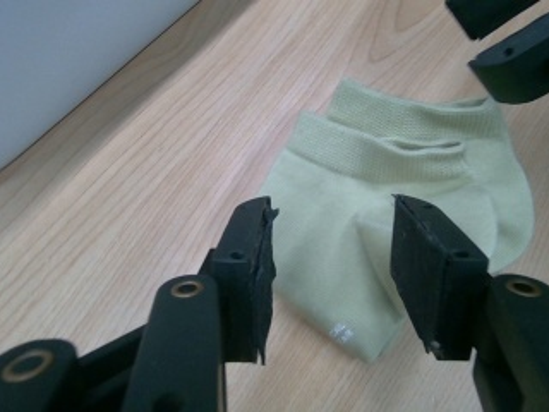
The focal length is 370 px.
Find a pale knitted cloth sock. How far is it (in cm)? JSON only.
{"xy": [338, 172], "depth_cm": 16.2}
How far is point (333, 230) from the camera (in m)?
0.153
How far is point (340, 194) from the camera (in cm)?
16.0
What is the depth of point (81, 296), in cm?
15.9
